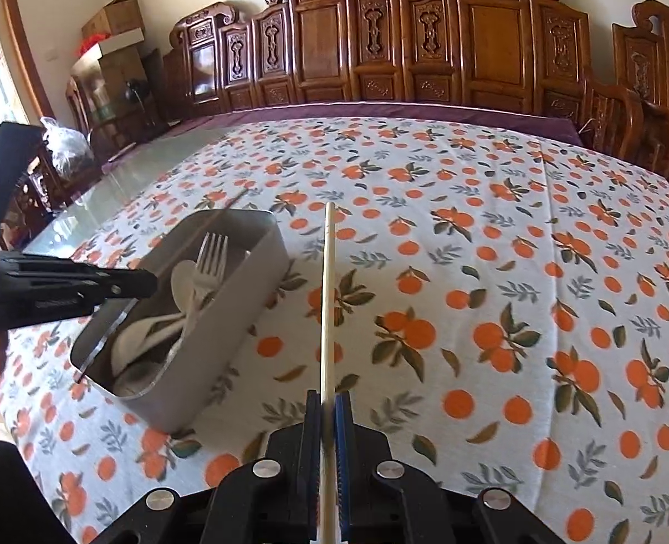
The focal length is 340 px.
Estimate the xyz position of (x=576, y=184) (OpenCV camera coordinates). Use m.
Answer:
(0.348, -0.139, 0.394)

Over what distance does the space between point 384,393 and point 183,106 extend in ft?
6.767

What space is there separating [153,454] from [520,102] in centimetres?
135.2

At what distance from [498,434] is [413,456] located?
0.057m

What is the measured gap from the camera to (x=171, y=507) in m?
0.054

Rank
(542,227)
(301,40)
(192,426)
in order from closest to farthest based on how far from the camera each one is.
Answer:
(192,426)
(542,227)
(301,40)

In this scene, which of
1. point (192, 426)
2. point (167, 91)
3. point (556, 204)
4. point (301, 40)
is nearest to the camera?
point (192, 426)

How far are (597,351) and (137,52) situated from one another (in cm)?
240.2

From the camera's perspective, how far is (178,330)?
0.890ft

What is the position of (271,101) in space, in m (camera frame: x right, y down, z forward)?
(-0.288, -0.817, 1.465)

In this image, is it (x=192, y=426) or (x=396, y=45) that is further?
(x=396, y=45)

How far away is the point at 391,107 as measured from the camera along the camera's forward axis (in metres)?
1.103

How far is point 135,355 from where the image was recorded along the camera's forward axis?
247 mm

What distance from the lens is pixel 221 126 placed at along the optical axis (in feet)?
4.377

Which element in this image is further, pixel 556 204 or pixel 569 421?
pixel 556 204

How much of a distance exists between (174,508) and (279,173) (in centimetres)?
50.5

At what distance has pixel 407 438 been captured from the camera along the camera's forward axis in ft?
0.623

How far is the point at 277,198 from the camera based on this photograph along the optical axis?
0.449 m

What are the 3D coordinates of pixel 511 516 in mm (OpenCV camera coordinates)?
(39, 50, 52)

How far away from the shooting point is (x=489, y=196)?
38.5 cm

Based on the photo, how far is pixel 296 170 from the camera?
1.674 feet

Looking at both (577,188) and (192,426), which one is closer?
(192,426)

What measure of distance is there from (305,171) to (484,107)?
0.929 m
